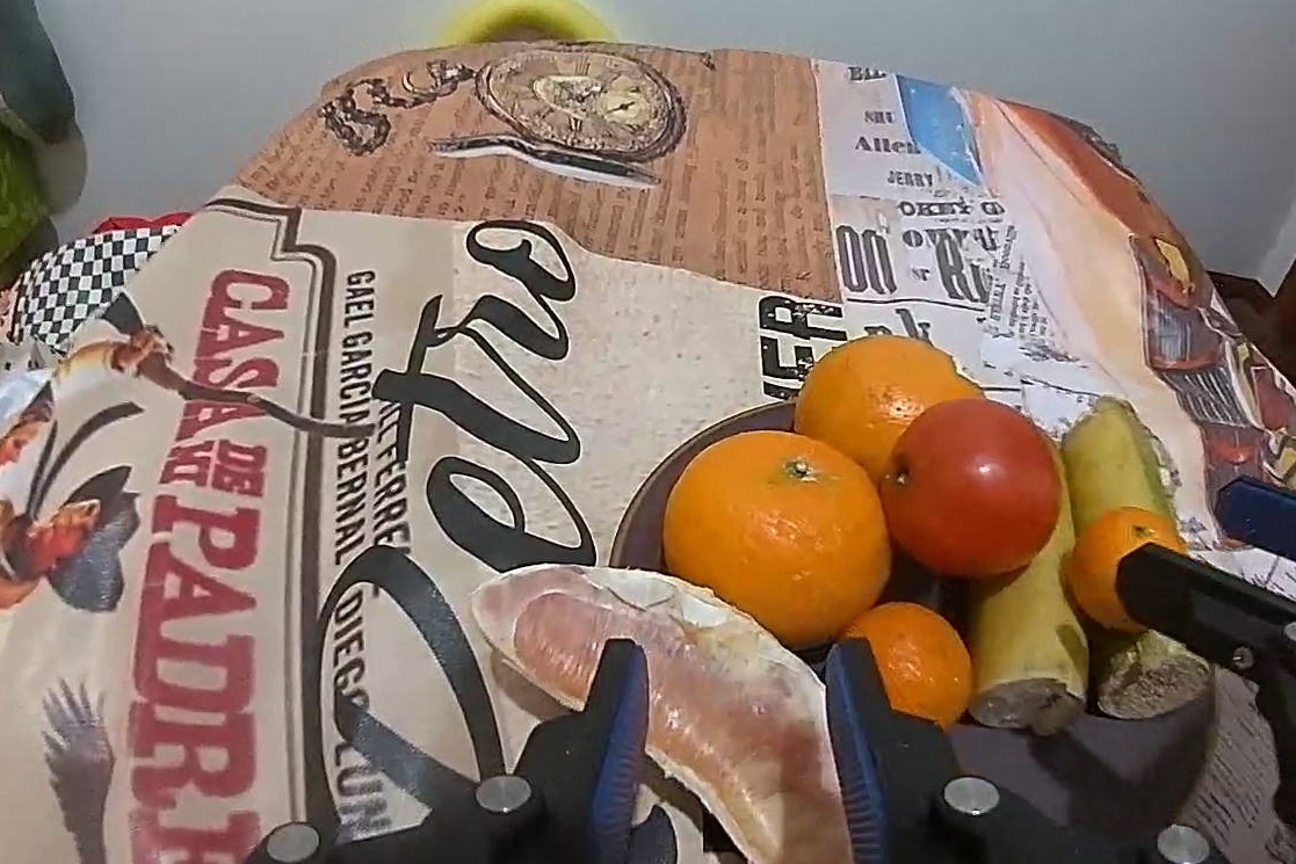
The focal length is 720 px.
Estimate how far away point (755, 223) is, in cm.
36.2
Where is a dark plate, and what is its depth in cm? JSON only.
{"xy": [1103, 775], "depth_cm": 17.1}
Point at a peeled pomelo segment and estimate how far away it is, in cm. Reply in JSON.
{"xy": [737, 712], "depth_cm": 15.0}
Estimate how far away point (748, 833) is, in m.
0.13
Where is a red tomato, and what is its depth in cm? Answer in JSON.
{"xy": [969, 487], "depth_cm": 16.5}
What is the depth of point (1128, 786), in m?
0.17
